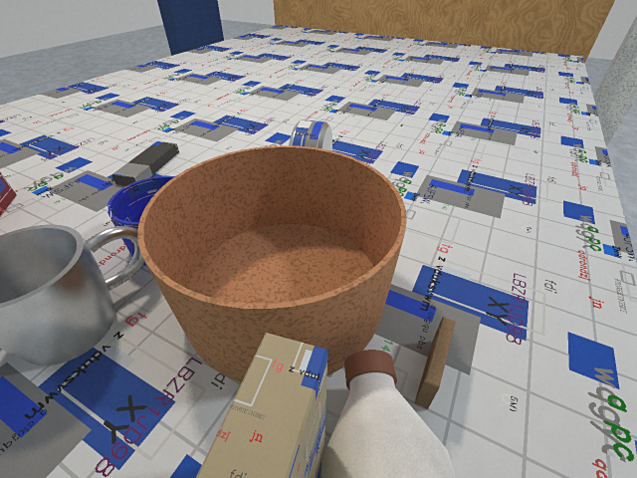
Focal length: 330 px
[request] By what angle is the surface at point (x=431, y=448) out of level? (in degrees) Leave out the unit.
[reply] 34
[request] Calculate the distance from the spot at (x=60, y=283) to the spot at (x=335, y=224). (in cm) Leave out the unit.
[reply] 22
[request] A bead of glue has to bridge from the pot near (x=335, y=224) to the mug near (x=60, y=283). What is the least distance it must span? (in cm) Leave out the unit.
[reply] 3
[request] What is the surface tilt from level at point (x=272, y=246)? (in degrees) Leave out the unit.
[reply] 0
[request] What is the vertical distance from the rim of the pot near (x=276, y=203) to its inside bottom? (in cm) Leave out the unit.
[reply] 8
